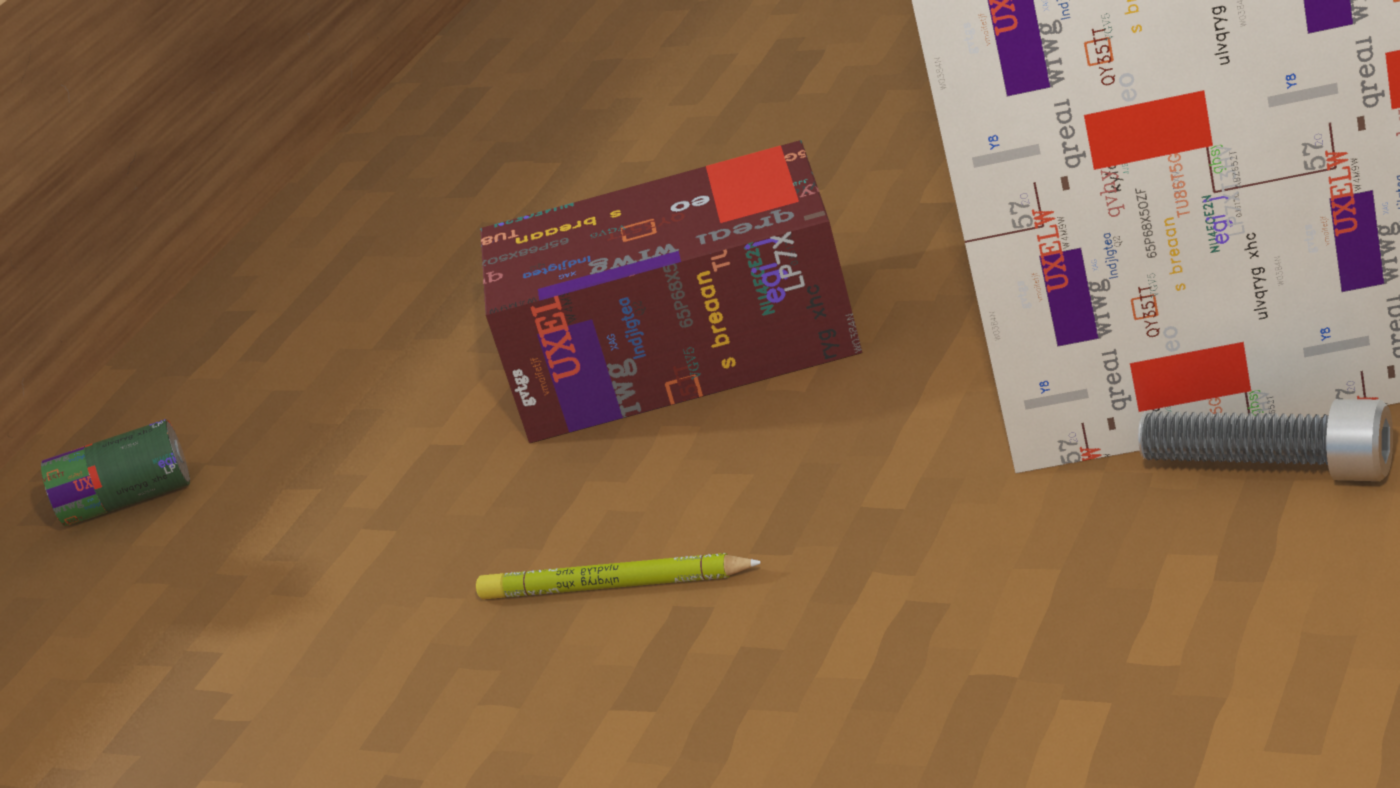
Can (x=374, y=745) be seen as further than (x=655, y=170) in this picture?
No

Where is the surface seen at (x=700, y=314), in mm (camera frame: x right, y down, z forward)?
(0, -35, 1085)

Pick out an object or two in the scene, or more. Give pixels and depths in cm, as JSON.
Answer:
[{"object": "box", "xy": [666, 292], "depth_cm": 107.8}, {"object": "bolt", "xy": [1278, 439], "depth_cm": 93.6}]

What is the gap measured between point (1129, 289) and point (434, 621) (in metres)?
0.313

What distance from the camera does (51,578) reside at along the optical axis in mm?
1114

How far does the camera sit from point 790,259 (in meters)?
1.076

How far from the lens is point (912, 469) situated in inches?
39.99

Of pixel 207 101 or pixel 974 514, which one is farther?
pixel 207 101

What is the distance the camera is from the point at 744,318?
1089 millimetres

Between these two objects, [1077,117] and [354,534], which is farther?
[354,534]

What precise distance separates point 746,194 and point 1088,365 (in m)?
0.211

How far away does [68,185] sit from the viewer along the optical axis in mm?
1350

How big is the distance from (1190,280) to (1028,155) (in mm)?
84

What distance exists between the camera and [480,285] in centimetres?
125.6

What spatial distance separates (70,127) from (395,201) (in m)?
0.183

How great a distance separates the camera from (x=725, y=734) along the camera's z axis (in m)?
0.899

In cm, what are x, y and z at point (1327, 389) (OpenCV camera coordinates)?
(24.8, -0.2, 96.7)

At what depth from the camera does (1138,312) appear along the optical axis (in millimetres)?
952
